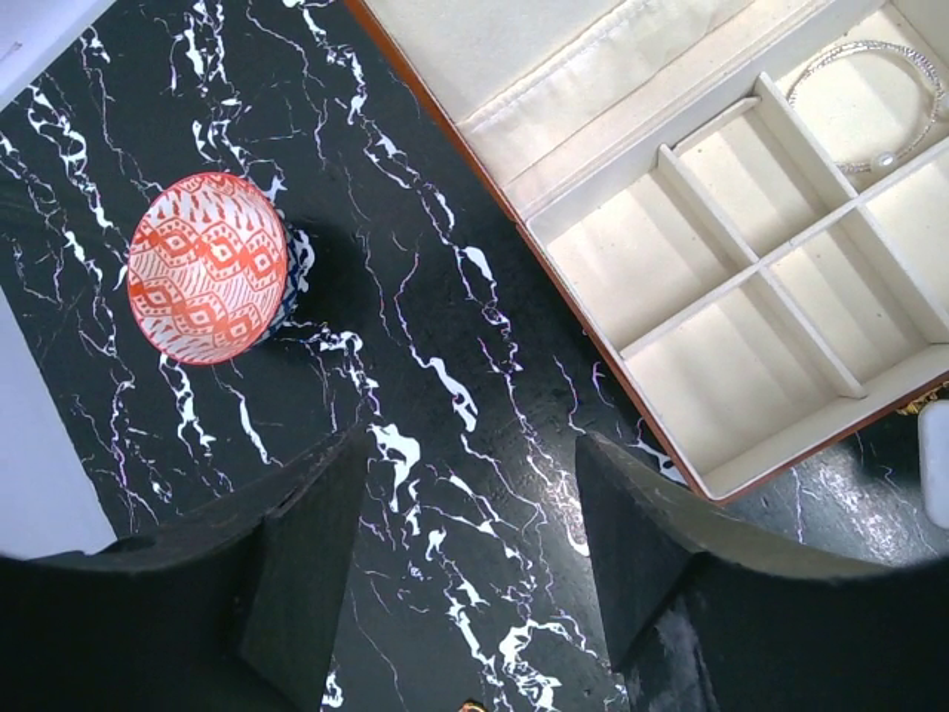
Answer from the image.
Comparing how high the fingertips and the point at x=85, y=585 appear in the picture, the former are higher.
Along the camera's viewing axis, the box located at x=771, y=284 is 11.1 in out.
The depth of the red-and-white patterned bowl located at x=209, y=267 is 15.6 in.
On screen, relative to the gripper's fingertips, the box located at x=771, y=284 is higher.
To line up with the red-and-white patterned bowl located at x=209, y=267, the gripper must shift left.
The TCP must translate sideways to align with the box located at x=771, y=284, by 5.8 in to the right.
